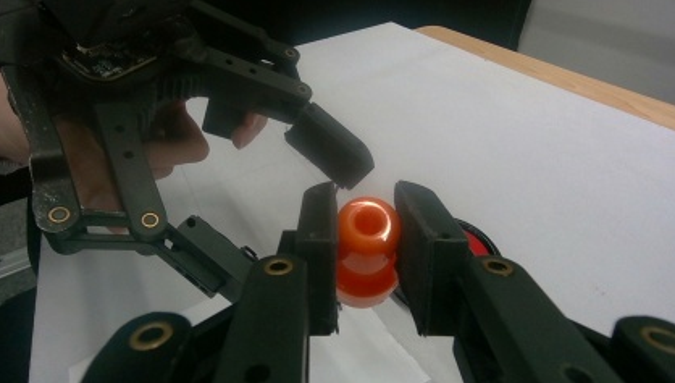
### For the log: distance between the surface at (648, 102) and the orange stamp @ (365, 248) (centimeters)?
46.0 centimeters.

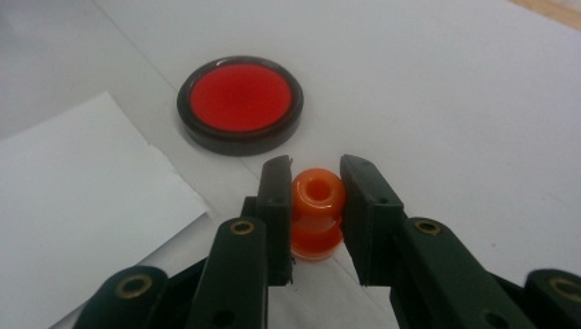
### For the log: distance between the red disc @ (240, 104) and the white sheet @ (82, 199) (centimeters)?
8.8 centimeters.

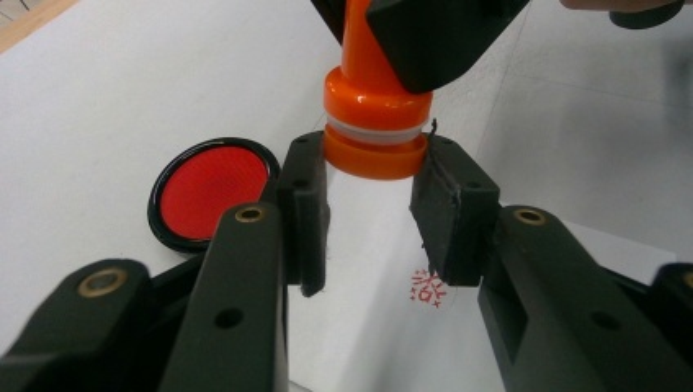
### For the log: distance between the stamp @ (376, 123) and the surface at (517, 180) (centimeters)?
12.2 centimeters.

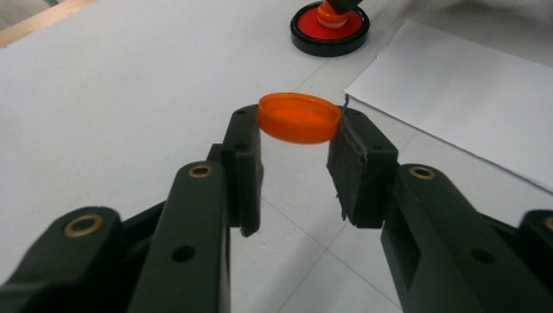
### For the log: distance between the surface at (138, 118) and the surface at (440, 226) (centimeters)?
22.0 centimeters.

